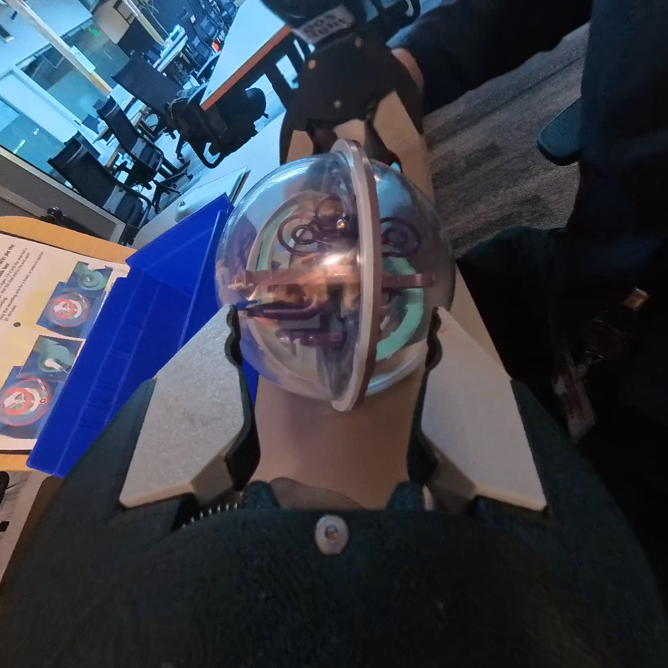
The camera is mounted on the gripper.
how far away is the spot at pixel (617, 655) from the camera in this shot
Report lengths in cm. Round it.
4 centimeters.

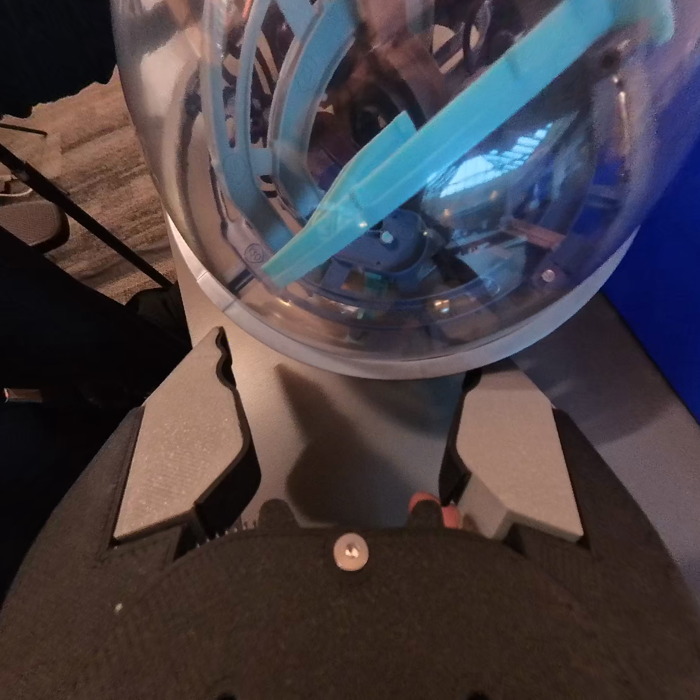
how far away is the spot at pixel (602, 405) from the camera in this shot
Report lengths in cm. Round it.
14 centimeters.

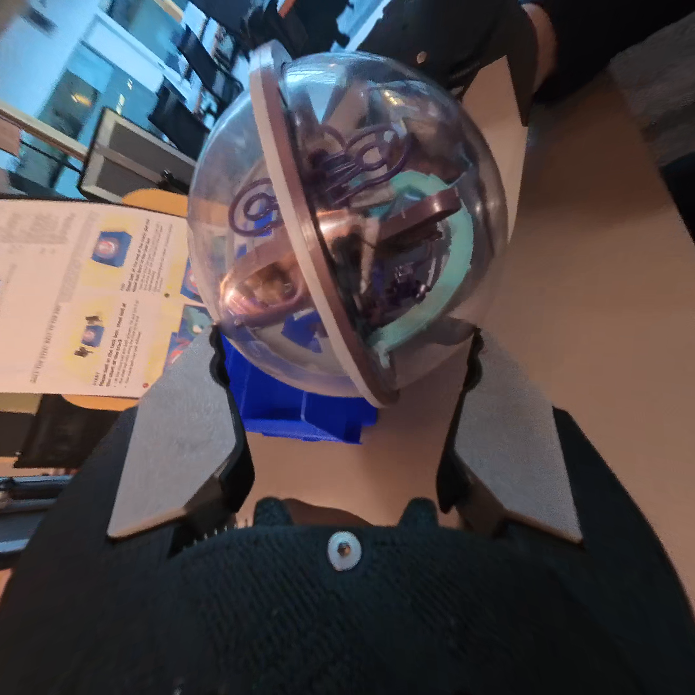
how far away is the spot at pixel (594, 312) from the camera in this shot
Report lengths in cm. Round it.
19 centimeters.

